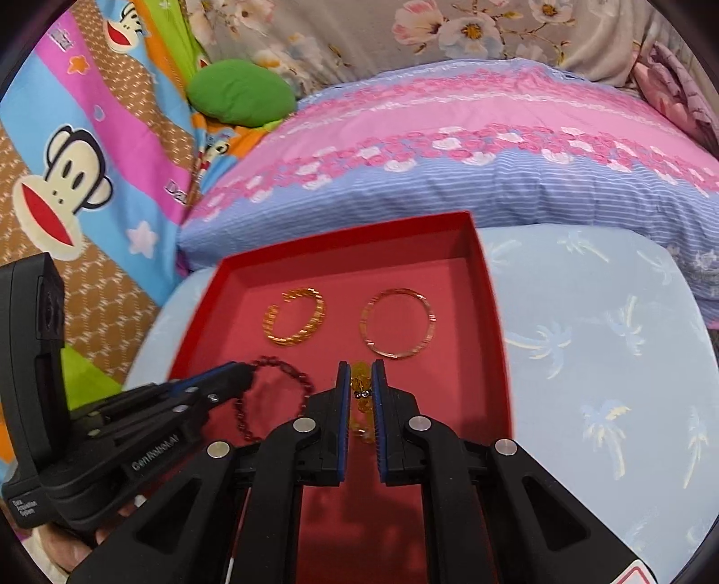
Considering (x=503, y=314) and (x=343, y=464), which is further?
(x=503, y=314)

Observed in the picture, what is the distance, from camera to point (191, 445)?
3.52 inches

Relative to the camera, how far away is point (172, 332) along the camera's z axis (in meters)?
0.302

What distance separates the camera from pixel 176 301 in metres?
0.344

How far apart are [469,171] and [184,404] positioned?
0.990 ft

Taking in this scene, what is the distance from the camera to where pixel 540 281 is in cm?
18.5

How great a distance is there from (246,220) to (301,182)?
90mm

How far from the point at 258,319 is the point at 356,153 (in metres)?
0.260

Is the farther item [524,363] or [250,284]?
[250,284]

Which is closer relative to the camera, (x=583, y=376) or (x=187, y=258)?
(x=583, y=376)

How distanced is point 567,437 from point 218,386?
205 mm

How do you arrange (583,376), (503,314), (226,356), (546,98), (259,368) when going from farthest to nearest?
1. (546,98)
2. (226,356)
3. (259,368)
4. (503,314)
5. (583,376)

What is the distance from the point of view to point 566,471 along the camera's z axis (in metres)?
0.104

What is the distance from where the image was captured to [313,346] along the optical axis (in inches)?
8.64

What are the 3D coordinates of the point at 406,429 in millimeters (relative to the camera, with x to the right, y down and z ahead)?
(13, 37, 76)

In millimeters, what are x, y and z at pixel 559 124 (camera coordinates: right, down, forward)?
(304, -272, 278)

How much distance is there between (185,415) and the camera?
3.75 inches

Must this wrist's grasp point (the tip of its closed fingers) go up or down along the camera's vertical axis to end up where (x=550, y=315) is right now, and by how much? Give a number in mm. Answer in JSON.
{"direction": "up", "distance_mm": 27}

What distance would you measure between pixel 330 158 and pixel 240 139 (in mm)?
399

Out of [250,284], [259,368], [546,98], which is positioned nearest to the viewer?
[259,368]

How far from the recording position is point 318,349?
21.6 cm

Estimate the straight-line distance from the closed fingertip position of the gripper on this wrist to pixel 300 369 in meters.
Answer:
0.095

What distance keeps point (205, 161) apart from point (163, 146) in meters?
0.118

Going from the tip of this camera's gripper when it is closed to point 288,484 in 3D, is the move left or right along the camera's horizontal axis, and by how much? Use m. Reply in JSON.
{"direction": "left", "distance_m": 0.019}

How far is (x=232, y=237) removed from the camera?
14.37 inches

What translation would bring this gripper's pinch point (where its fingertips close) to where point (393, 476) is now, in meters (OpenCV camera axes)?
(0.008, 0.011, -0.064)

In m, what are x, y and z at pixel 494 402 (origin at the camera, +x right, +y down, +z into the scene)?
(0.073, 0.055, 0.133)
